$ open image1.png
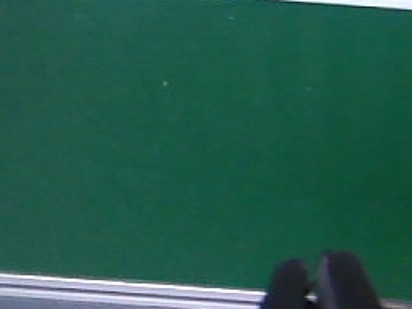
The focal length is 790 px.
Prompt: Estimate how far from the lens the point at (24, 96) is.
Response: approx. 14.1 inches

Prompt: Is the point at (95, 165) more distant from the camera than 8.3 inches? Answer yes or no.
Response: yes

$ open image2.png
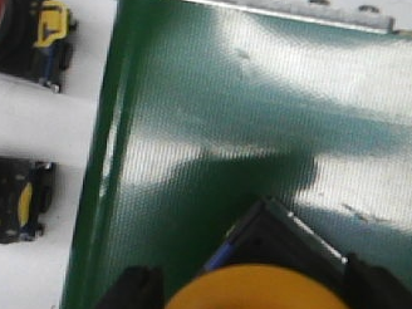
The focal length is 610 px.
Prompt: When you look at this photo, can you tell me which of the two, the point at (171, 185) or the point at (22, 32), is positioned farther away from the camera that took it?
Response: the point at (22, 32)

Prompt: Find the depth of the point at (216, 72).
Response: approx. 6.7 inches

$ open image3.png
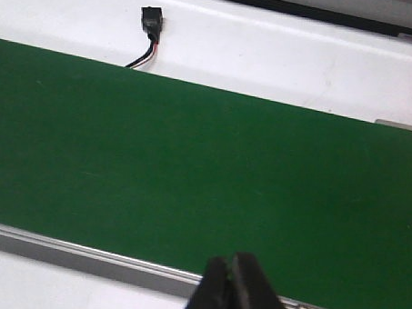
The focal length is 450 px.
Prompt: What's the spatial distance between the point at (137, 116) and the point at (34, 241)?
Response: approx. 4.5 inches

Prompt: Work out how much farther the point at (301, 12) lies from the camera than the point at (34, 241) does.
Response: approx. 7.8 inches

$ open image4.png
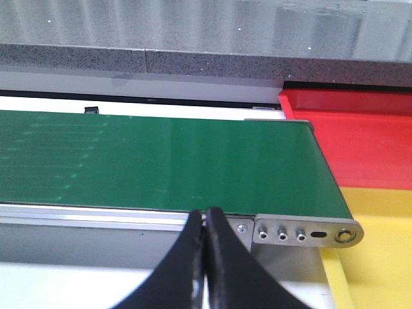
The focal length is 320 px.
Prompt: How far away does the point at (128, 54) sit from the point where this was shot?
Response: approx. 19.6 inches

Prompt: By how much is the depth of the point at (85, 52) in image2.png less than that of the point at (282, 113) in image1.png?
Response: 3.7 inches

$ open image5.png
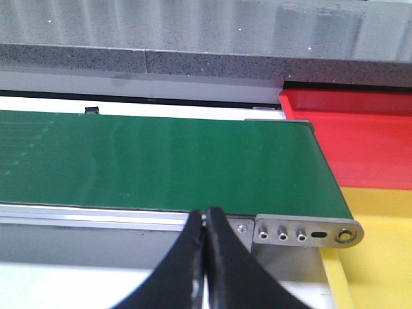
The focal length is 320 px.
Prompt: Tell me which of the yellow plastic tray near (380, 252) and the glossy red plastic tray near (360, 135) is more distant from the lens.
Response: the glossy red plastic tray

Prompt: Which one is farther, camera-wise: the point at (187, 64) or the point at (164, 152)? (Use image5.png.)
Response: the point at (187, 64)

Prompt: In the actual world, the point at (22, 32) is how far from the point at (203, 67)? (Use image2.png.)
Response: approx. 2.7 inches

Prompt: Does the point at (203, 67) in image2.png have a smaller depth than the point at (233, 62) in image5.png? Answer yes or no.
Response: yes

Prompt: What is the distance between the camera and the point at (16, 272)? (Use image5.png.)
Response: approx. 10.9 inches

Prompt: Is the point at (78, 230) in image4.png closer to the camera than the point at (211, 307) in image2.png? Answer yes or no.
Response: no

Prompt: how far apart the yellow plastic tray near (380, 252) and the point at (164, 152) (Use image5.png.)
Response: approx. 8.8 inches

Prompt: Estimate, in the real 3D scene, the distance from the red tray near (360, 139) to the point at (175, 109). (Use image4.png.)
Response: approx. 11.5 inches

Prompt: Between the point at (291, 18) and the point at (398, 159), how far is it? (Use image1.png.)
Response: approx. 3.5 inches

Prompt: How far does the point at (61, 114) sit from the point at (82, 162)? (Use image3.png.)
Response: approx. 1.9 inches

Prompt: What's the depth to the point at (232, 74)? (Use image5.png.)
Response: approx. 19.9 inches

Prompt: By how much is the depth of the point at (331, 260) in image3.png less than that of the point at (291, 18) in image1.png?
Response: 3.2 inches

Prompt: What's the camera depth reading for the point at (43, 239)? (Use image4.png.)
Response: approx. 10.4 inches

